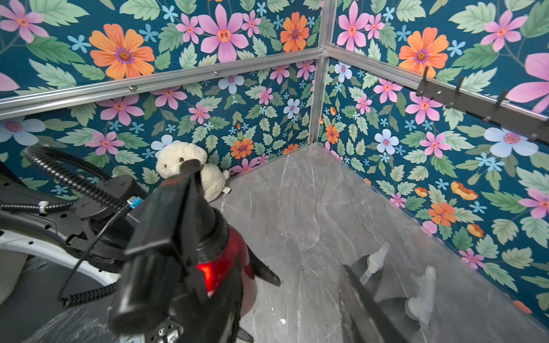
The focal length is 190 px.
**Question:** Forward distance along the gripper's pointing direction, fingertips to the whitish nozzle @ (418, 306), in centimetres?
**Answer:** About 14.5 centimetres

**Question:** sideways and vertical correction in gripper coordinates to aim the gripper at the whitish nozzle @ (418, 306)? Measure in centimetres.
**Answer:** Right: 24.0 centimetres and down: 27.6 centimetres

